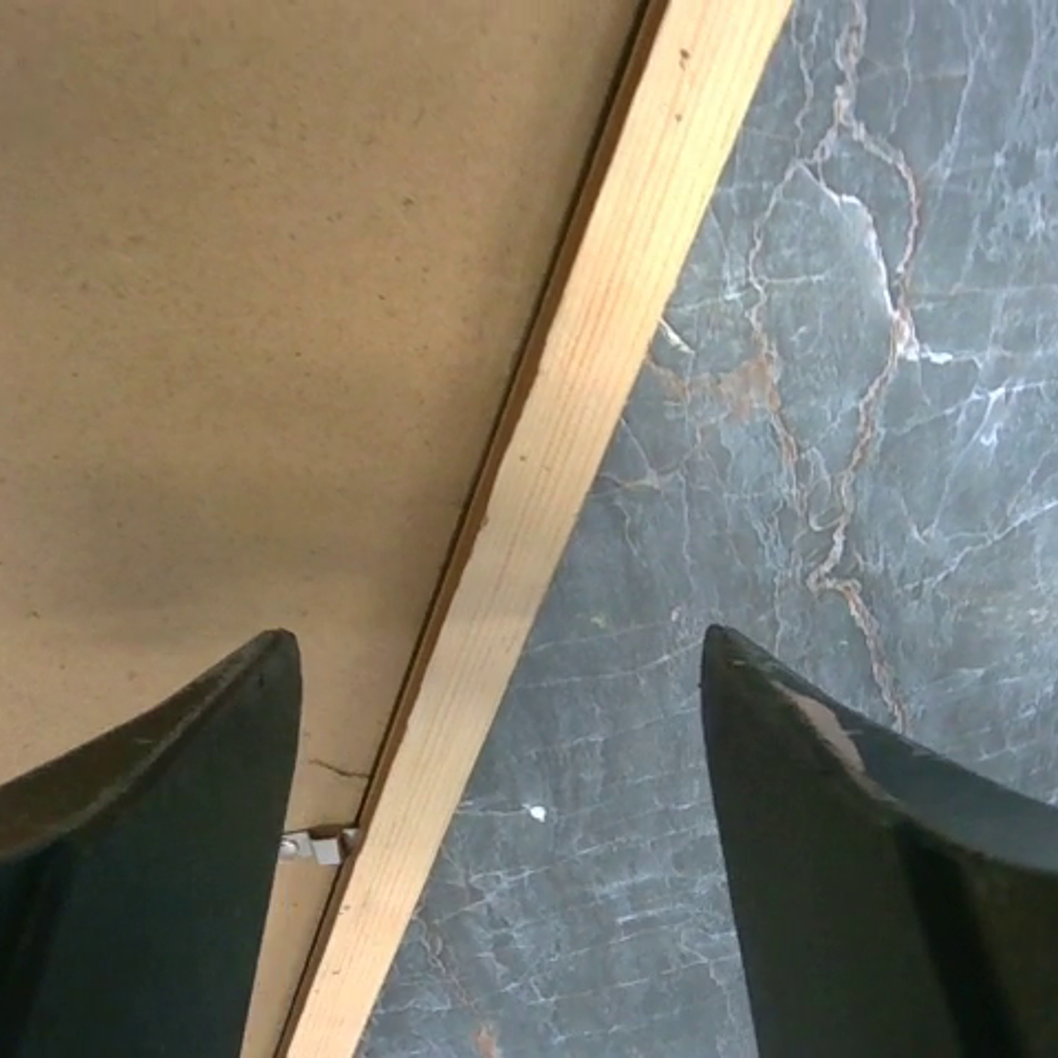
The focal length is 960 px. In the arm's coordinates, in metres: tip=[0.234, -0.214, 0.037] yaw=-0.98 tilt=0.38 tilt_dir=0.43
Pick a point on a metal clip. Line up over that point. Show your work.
Metal clip: at (322, 843)
Spot straight below the gripper: (494, 610)
Gap right in the image ≈ -0.035 m
Gap up in the image ≈ -0.060 m
Image right, in the arm's axes = (cos(yaw), sin(yaw)) = (cos(-0.98), sin(-0.98)) = (0.557, -0.830)
Image up, in the arm's axes = (-sin(yaw), cos(yaw)) = (0.830, 0.557)
Move = gap right × image right + gap up × image up = -0.035 × (0.557, -0.830) + (-0.060) × (0.830, 0.557) = (-0.069, -0.004) m
New position = tip + move = (0.234, -0.214) + (-0.069, -0.004) = (0.165, -0.218) m
Length of the move = √((-0.069)² + (-0.004)²) = 0.069 m
Already lined up (within 0.02 m)? 0.069 ≥ 0.02, so no
